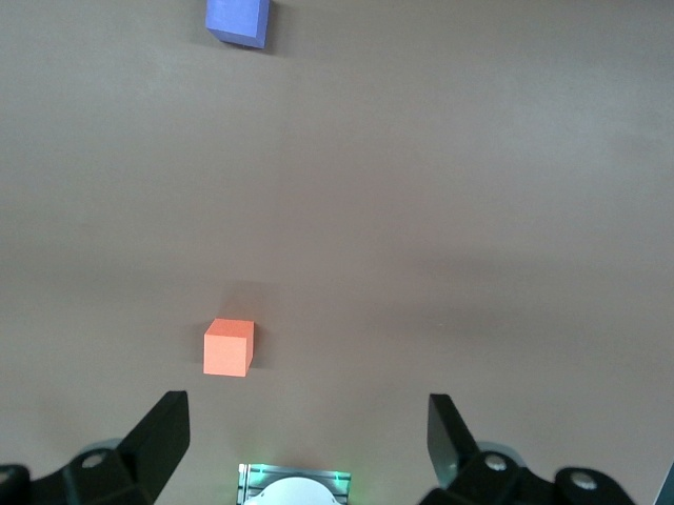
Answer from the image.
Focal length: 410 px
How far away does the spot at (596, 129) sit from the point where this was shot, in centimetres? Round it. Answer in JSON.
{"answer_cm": 57}
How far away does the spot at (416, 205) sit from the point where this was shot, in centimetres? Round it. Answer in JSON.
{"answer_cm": 59}
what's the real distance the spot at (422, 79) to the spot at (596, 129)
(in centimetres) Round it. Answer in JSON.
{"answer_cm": 26}
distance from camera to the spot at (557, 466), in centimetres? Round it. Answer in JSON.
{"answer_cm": 72}
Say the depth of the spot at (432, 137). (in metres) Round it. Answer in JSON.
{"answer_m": 0.57}
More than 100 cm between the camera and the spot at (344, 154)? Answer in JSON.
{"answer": false}
